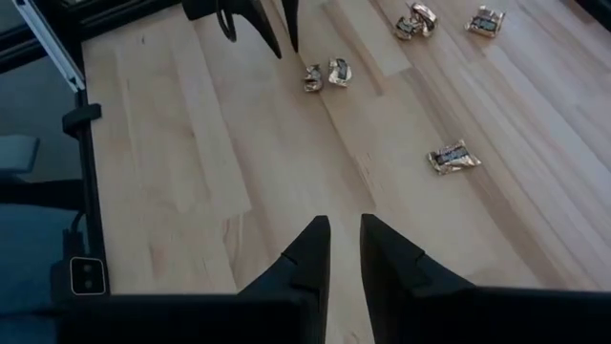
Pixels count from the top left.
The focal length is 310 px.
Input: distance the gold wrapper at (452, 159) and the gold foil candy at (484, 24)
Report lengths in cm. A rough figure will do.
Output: The estimated distance from the gold foil candy at (484, 24) to the gold wrapper at (452, 159) is 21 cm.
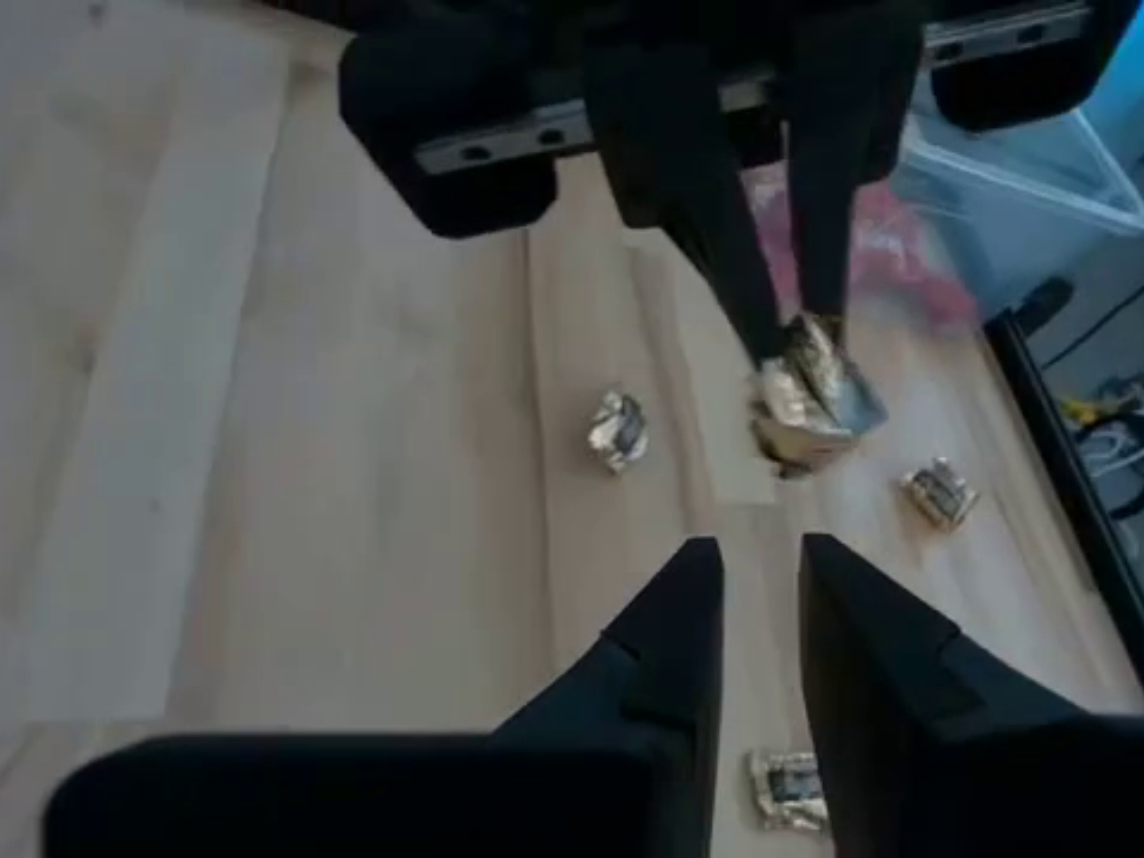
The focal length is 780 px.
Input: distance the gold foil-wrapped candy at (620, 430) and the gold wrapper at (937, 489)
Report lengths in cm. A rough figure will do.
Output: The estimated distance from the gold wrapper at (937, 489) to the gold foil-wrapped candy at (620, 430) is 21 cm.
